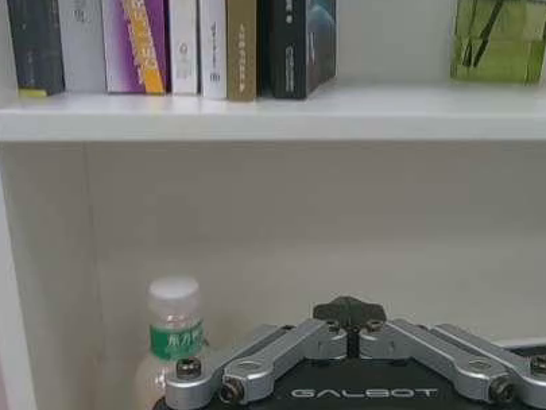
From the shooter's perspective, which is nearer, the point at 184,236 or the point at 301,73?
the point at 301,73

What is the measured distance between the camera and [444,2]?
561 millimetres

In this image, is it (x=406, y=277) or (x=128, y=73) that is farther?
(x=406, y=277)

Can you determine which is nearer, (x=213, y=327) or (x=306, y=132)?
(x=306, y=132)

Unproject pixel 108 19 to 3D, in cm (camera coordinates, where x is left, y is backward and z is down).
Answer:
(11.3, -37.3, -12.8)

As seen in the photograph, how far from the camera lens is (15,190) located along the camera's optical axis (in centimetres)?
35.7

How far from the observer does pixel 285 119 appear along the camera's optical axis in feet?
1.127

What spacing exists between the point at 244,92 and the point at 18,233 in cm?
17.6

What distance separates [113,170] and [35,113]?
0.261 m

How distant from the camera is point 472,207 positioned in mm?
655

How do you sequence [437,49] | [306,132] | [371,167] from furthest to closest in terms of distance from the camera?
1. [371,167]
2. [437,49]
3. [306,132]

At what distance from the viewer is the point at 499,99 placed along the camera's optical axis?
442 mm

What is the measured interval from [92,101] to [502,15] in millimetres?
423

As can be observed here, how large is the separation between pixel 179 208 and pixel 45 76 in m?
0.252

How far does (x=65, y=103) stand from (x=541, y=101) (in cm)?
37.2

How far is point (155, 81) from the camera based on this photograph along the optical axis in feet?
1.273

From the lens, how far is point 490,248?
0.679 meters

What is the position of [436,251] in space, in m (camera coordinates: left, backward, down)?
(-0.210, -0.669, 0.060)

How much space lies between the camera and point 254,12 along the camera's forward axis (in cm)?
35.6

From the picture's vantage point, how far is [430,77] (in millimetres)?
587

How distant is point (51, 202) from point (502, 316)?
0.589m

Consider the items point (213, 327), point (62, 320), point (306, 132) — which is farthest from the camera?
point (213, 327)

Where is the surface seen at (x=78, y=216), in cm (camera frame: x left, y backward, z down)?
(18.8, -53.5, 1.1)
